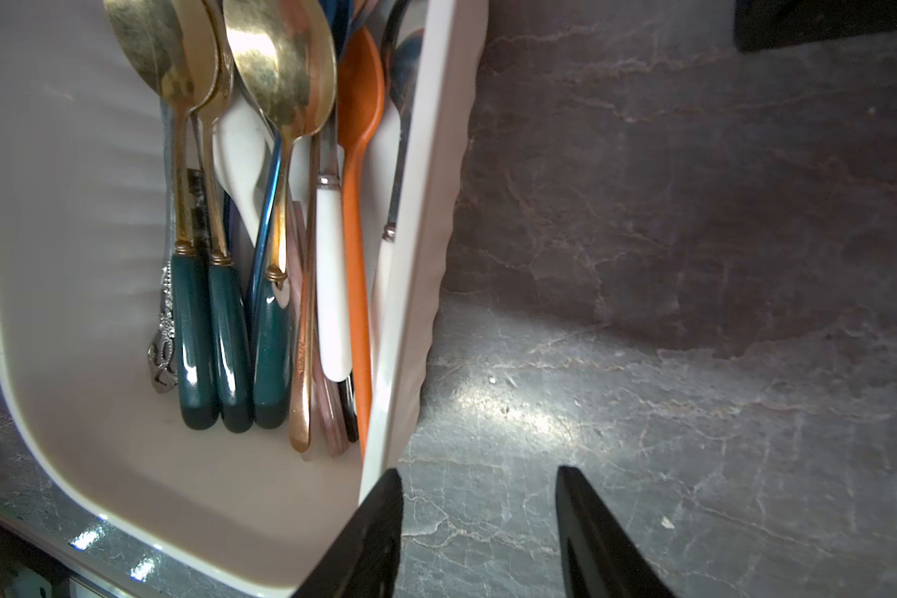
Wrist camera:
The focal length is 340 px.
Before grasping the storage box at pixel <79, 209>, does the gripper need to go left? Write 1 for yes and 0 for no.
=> 1
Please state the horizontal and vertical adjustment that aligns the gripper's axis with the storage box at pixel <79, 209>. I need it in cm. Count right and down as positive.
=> -17.8, -5.4
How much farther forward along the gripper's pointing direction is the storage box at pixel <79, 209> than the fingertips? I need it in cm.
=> 8.6
